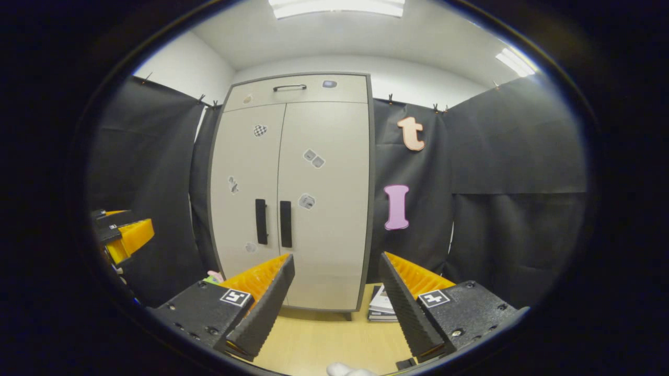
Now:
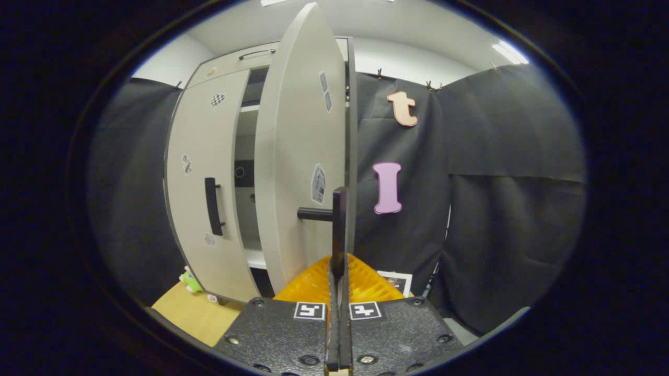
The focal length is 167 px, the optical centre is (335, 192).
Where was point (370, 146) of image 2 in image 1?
[382, 170]
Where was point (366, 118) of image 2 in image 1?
[379, 144]
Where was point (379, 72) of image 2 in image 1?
[390, 97]
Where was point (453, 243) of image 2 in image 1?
[456, 255]
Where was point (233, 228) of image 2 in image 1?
[275, 239]
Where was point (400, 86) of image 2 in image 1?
[409, 111]
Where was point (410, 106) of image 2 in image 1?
[417, 131]
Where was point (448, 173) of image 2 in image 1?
[451, 192]
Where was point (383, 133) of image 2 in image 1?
[394, 158]
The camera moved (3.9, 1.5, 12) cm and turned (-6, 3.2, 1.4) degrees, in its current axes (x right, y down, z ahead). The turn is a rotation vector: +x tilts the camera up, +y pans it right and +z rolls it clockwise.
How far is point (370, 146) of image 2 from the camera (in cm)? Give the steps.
In image 1: (382, 170)
Lens distortion: too large to triangulate
Estimated depth ~ 83.7 cm
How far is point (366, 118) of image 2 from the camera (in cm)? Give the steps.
In image 1: (379, 144)
Lens distortion: too large to triangulate
Estimated depth ~ 82.9 cm
